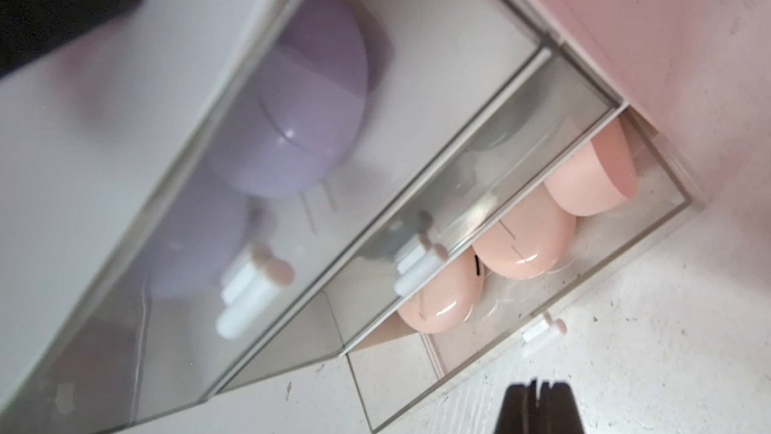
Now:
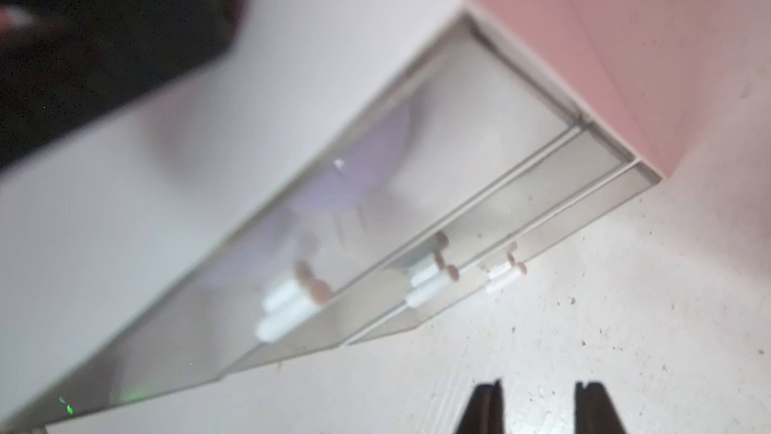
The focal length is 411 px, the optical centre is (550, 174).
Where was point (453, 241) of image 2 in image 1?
[439, 219]
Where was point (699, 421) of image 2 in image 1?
[728, 388]
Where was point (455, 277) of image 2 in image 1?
[444, 257]
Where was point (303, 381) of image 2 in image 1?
[314, 402]
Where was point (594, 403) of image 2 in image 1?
on the gripper
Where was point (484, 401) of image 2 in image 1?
on the gripper
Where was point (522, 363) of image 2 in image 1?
[535, 352]
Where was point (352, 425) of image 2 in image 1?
out of view
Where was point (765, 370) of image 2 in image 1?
out of view
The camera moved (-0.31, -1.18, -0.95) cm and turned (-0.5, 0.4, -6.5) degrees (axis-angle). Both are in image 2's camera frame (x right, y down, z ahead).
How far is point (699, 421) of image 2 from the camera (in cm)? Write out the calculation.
In image 1: (728, 388)
Lens distortion: small, but non-square pixels can throw off triangulation
Estimated depth ≈ 16.0 cm
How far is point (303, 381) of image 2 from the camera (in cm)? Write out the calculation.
In image 1: (314, 402)
Lens distortion: small, but non-square pixels can throw off triangulation
Estimated depth ≈ 25.8 cm
